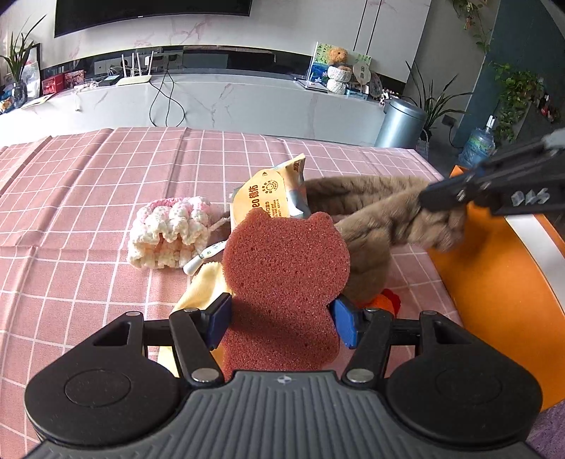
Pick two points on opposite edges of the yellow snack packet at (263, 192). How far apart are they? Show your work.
True size ~ 6.4 cm
Opposite edges: (232, 199), (304, 185)
Size in pixels = sqrt((304 - 232)**2 + (199 - 185)**2) = 73 px
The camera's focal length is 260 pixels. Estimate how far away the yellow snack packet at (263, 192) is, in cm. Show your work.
Depth = focal length * true size / size in pixels = 260 * 6.4 / 73 = 22.8 cm
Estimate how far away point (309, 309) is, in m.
0.13
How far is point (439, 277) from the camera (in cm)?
28.3
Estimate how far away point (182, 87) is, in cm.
110.6
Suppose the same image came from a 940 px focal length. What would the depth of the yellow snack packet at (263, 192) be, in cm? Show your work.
Depth = focal length * true size / size in pixels = 940 * 6.4 / 73 = 82.4 cm
